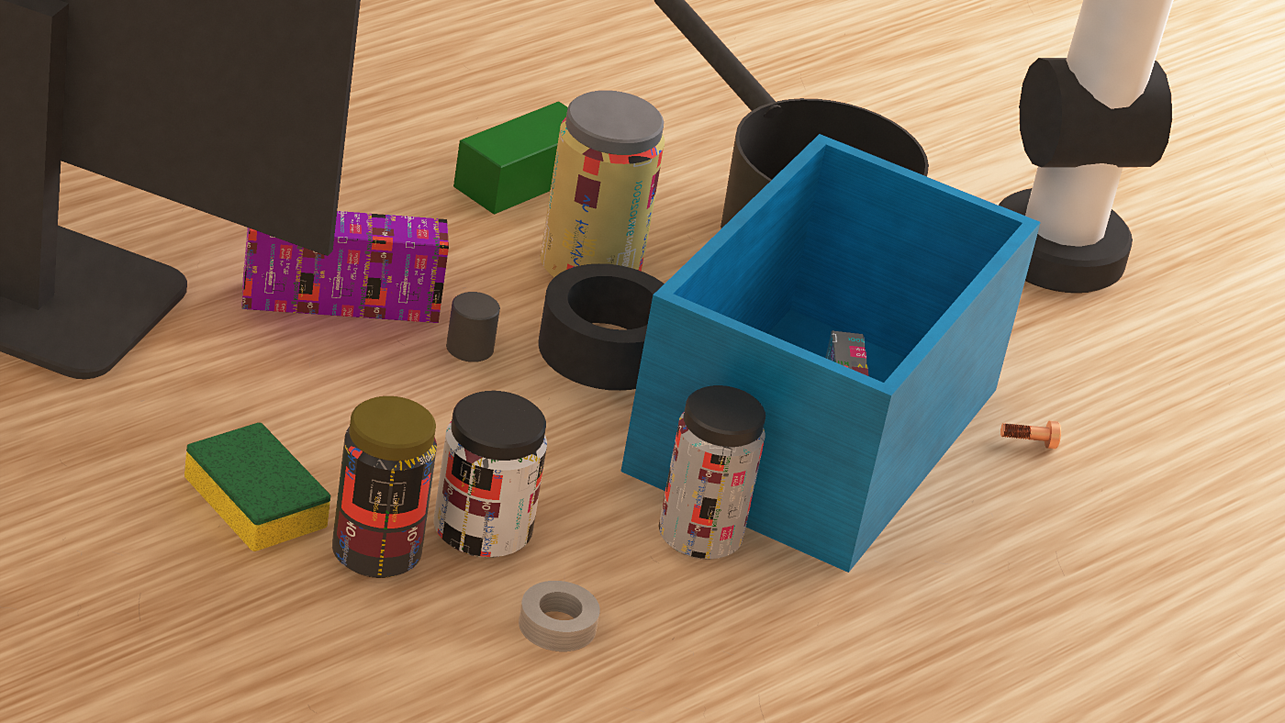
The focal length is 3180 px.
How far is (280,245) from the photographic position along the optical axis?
256.2 cm

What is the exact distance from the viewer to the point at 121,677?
2219 millimetres

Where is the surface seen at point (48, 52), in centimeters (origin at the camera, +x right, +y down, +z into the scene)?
(-44.9, -23.3, 240.0)

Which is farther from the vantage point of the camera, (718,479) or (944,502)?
(944,502)

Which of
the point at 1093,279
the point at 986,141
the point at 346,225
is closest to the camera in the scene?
the point at 346,225

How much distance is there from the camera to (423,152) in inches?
111.43

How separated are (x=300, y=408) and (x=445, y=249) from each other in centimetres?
18.6

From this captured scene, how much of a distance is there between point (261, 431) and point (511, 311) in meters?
0.311

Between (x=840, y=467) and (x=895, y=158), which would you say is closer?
(x=840, y=467)

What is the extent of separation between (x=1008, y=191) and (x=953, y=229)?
0.346 m

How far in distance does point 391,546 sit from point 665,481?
258mm

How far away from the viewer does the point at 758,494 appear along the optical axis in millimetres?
2440

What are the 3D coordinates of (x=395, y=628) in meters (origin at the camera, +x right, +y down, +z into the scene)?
(-0.179, 0.193, 2.304)

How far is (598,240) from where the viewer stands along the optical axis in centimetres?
265.3

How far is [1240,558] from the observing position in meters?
2.524

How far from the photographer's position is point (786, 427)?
2.397m

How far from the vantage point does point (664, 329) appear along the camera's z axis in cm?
240.8
